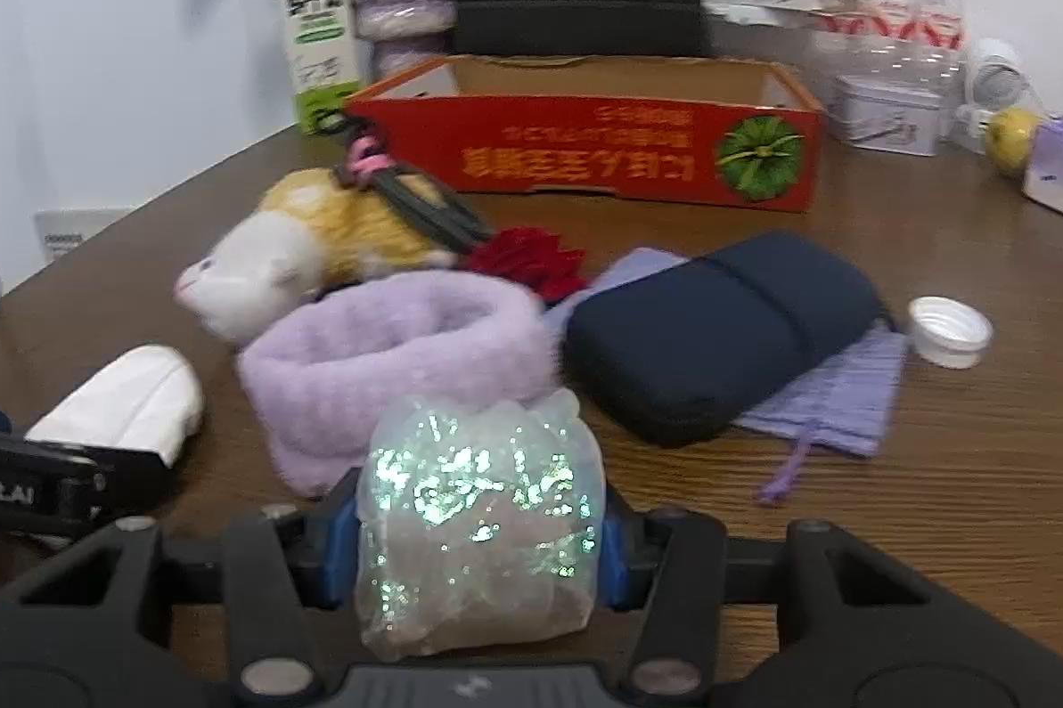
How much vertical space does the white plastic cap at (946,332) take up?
Around 1.8 cm.
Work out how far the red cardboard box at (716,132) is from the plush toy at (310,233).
Around 25.6 cm.
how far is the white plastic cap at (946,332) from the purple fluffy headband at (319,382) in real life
Around 25.5 cm.
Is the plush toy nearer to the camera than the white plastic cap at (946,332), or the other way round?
The white plastic cap.
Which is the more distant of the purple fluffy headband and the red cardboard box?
The red cardboard box.
